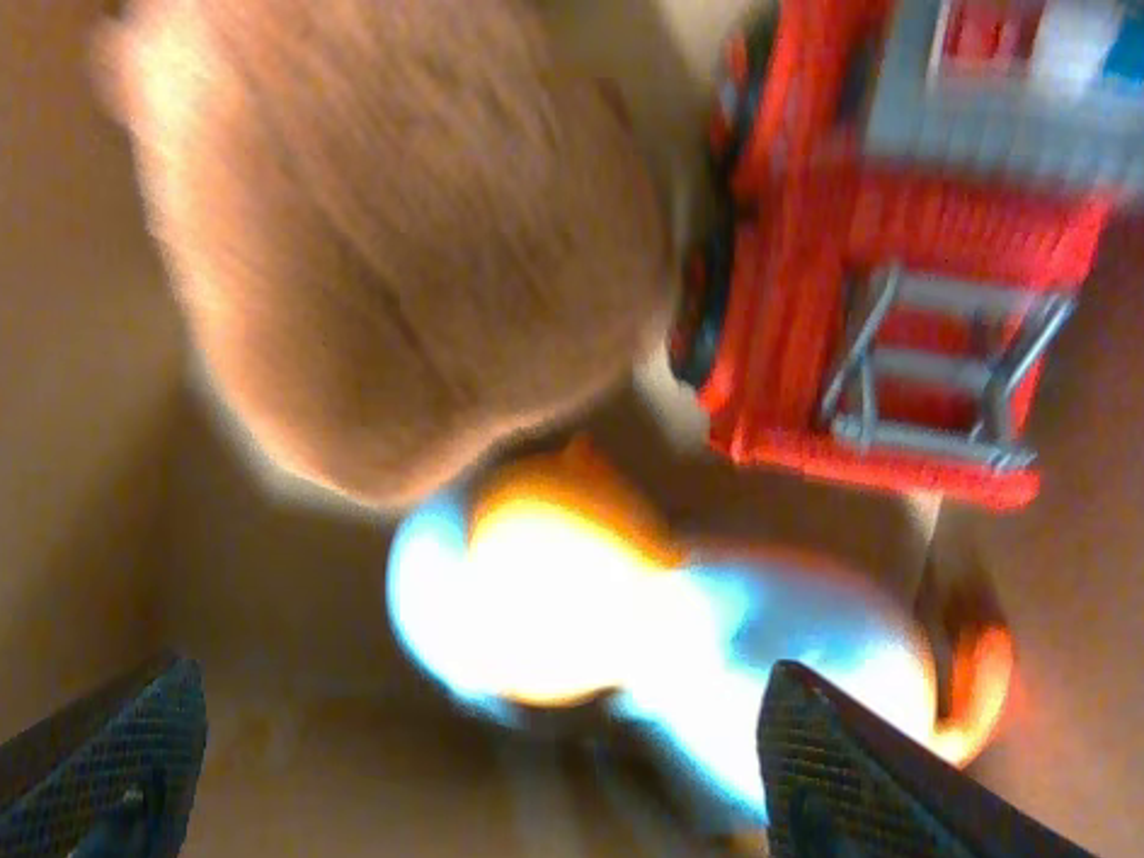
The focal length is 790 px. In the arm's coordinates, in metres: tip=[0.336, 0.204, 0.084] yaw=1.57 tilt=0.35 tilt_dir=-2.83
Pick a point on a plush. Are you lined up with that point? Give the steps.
Plush: at (410, 229)
Where the gripper would land: (497, 610)
Gap right in the picture ≈ -0.008 m
Gap up in the picture ≈ 0.059 m
Picture right, in the arm's axes = (cos(yaw), sin(yaw)) = (cos(1.57), sin(1.57)) = (0.001, 1.000)
Picture up, in the arm's axes = (-sin(yaw), cos(yaw)) = (-1.000, 0.001)
Move = gap right * picture right + gap up * picture up = -0.008 * (0.001, 1.000) + 0.059 * (-1.000, 0.001) = (-0.059, -0.008) m
Target = tip + move = (0.336, 0.204) + (-0.059, -0.008) = (0.277, 0.196) m
Distance to move = sqrt((-0.059)^2 + (-0.008)^2) = 0.060 m
Lined up (within 0.02 m)? 0.060 >= 0.02, so no
